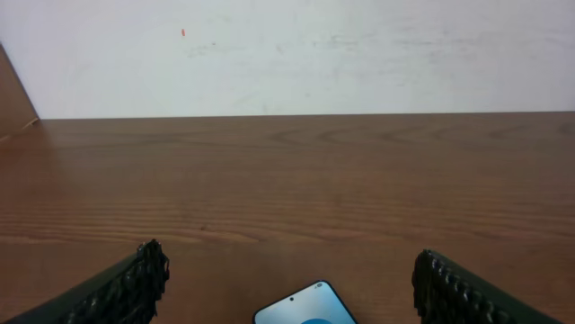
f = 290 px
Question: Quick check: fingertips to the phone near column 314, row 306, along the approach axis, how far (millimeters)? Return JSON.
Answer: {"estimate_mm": 97}

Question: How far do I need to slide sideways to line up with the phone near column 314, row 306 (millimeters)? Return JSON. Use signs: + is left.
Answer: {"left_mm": -22}

